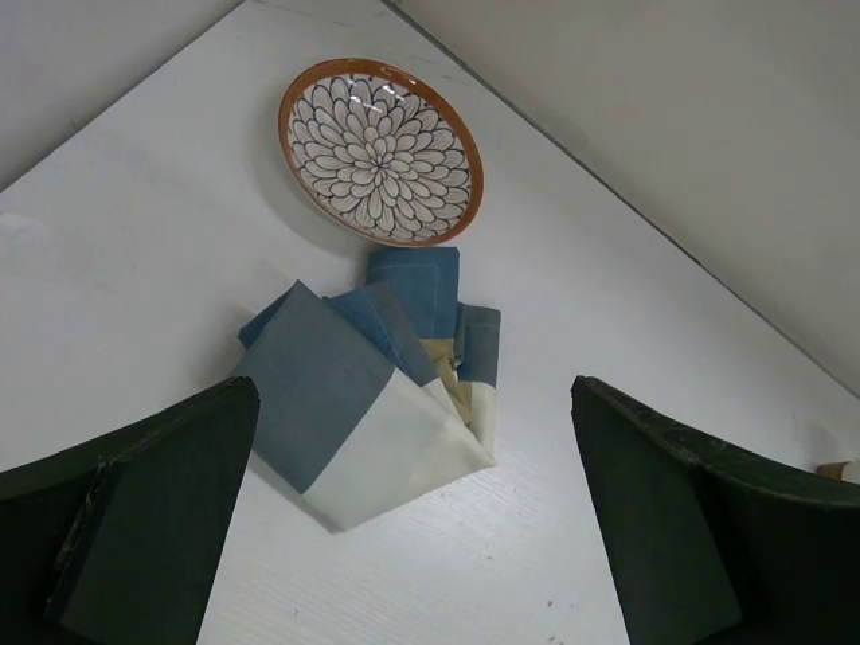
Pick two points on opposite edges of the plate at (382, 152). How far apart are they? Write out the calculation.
True size ≈ 20.3 cm
Edge pixels: (296, 79), (467, 226)
Size in pixels = √((467 - 296)² + (226 - 79)²) = 225 px
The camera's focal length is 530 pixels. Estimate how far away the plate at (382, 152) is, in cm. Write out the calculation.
Depth = focal length × true size / size in pixels = 530 × 20.3 / 225 = 47.8 cm
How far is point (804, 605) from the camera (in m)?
0.061
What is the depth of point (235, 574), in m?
0.354
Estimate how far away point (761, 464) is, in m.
0.084
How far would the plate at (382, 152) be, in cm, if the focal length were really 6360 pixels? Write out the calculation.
Depth = focal length × true size / size in pixels = 6360 × 20.3 / 225 = 573.8 cm
